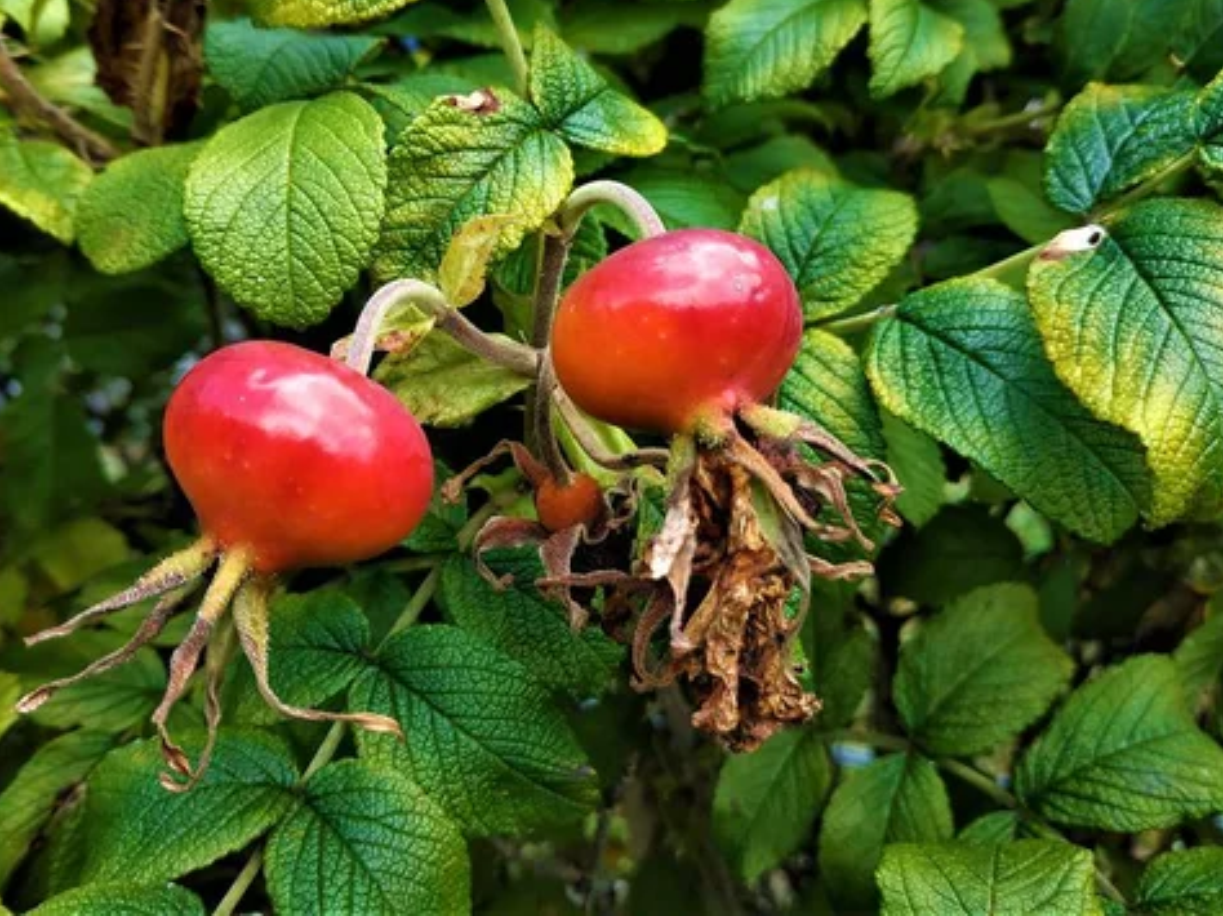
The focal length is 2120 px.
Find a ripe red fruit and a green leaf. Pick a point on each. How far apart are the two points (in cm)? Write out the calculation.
Ripe red fruit: at (295, 458), depth ≈ 18.1 cm
Green leaf: at (1004, 403), depth ≈ 21.9 cm
Difference across the image ≈ 6.9 cm
Depth difference = 21.9 − 18.1 = 3.8 cm
Distance = √(difference across the image² + depth difference²) = √(6.9² + 3.8²) = 7.9 cm
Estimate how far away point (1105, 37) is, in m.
0.27
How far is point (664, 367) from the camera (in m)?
0.18
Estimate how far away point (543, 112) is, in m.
0.23
